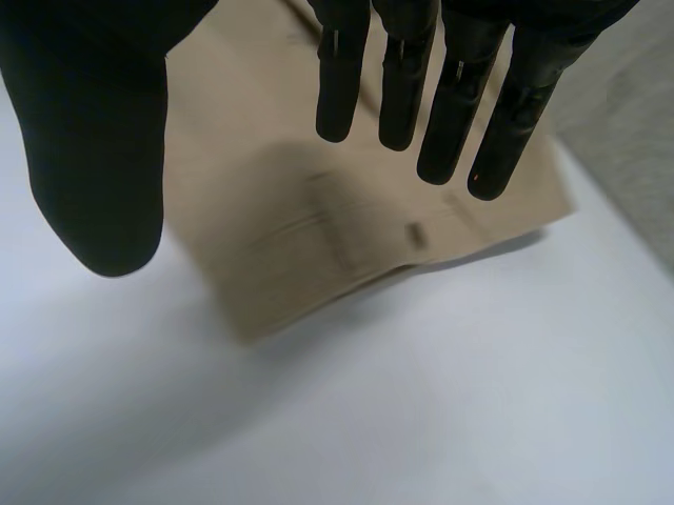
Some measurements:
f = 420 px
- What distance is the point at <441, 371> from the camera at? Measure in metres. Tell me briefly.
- The camera sees the point at <441, 371> at a depth of 0.248 metres.
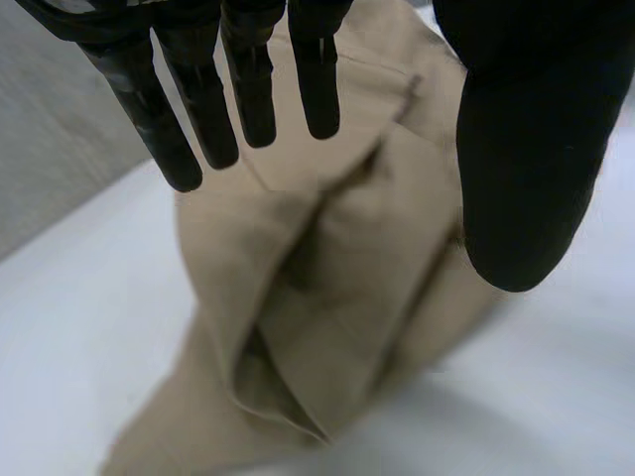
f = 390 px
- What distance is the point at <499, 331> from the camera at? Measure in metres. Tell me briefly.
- The camera sees the point at <499, 331> at a depth of 0.290 metres.
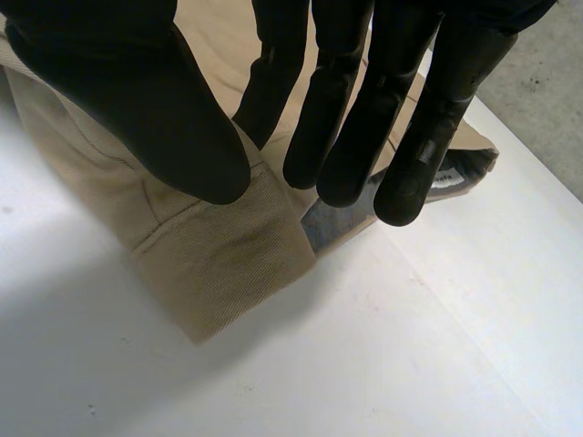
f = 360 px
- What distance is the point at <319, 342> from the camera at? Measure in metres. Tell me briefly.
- The camera sees the point at <319, 342> at a depth of 0.162 metres.
